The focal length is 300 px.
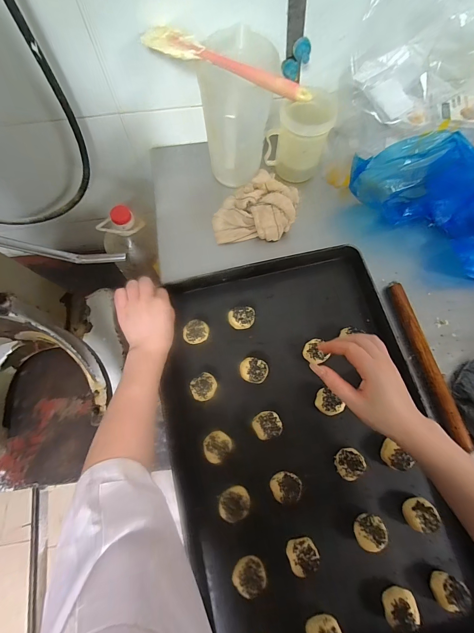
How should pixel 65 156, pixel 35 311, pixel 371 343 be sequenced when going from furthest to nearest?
1. pixel 65 156
2. pixel 35 311
3. pixel 371 343

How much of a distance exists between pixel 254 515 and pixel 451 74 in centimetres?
86.6

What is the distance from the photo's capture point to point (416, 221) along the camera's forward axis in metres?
0.61

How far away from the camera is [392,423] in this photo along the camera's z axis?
0.34m

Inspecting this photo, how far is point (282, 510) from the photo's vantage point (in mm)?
478

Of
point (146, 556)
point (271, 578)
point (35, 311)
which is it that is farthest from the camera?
point (35, 311)

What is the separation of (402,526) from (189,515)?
320mm

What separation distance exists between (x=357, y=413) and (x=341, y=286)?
0.889ft

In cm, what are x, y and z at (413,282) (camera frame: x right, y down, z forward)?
(32.8, -6.3, 55.7)

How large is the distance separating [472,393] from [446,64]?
59.9 cm

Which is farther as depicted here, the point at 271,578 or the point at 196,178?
the point at 196,178

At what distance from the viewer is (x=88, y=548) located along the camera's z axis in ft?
0.80

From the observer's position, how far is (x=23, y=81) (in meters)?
0.52

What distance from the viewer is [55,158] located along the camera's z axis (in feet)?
2.17

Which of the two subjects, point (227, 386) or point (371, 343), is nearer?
point (371, 343)

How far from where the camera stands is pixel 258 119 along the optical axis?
50.2cm

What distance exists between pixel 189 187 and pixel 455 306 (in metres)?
0.59

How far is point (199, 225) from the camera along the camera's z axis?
673mm

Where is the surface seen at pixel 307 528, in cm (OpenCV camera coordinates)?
(11.0, 33.1, 46.8)

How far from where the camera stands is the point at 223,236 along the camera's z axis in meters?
0.58

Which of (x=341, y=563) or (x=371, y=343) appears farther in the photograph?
(x=341, y=563)

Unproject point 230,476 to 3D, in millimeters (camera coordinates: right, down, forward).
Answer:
(-11, 256, 479)

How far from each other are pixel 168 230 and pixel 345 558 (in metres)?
0.65
